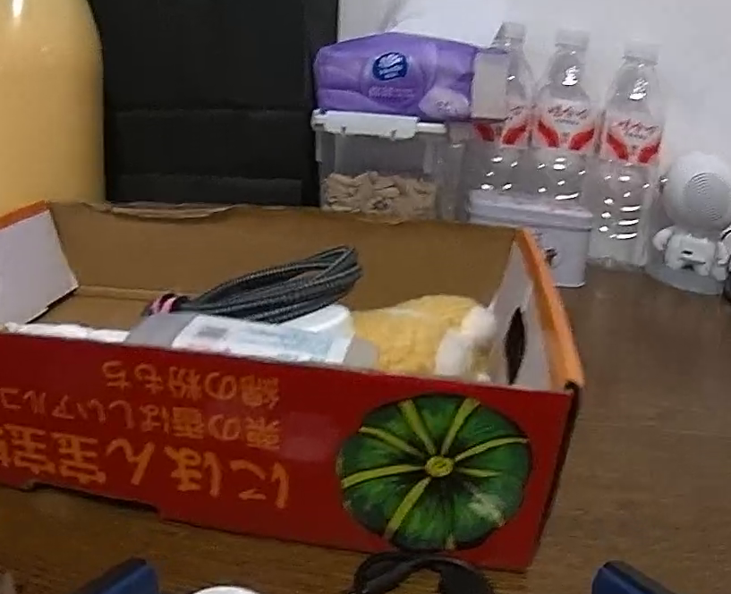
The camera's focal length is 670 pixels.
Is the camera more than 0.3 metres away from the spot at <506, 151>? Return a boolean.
True

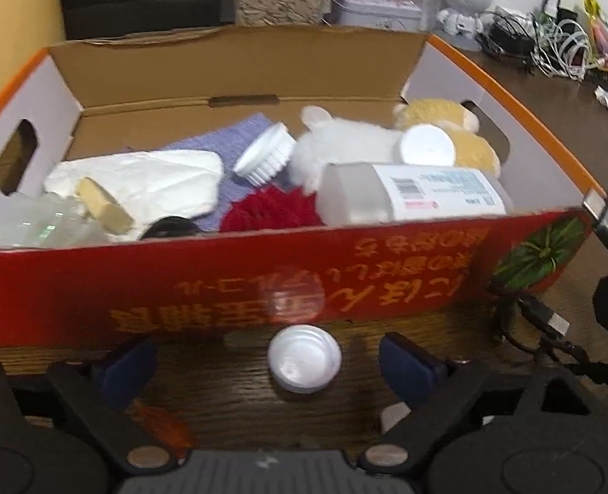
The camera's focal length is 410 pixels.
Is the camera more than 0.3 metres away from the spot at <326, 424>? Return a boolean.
False

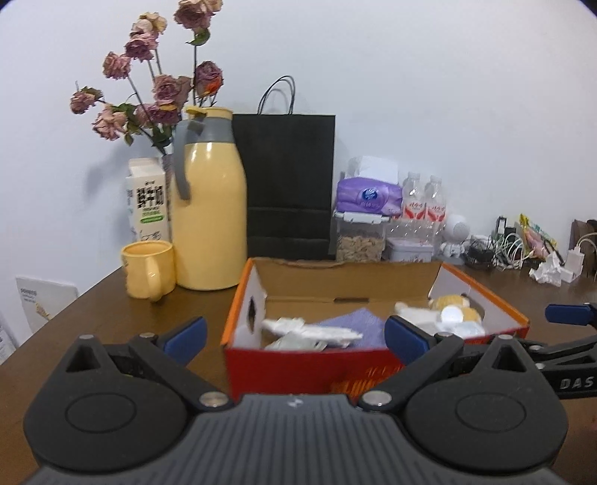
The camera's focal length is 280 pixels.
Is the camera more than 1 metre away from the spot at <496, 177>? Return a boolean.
False

